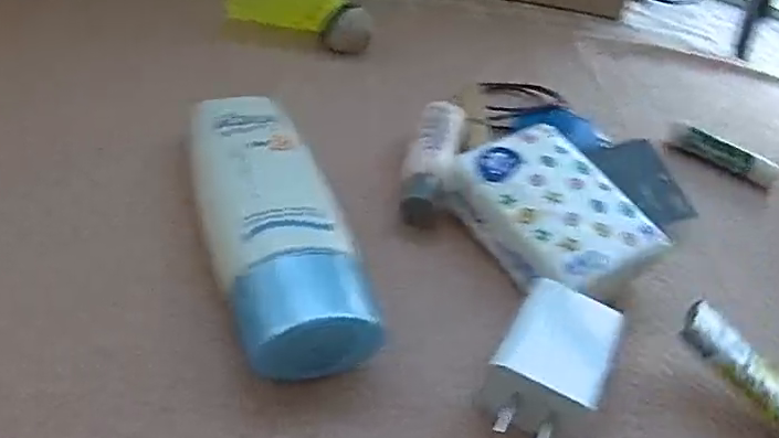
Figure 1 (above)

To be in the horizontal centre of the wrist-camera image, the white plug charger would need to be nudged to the left.
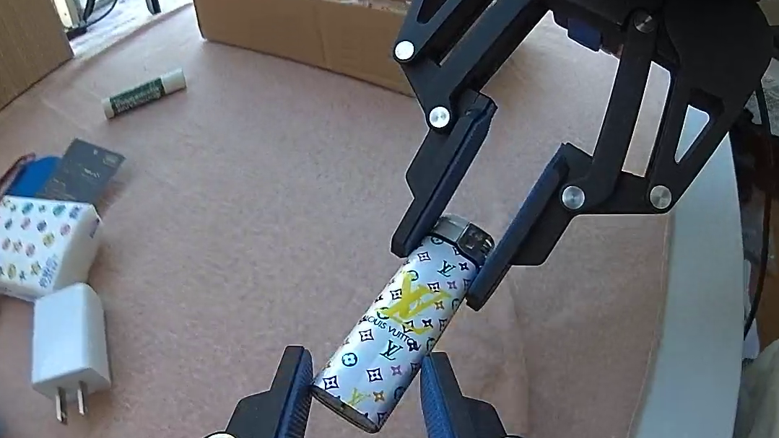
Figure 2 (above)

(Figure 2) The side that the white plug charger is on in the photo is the left.
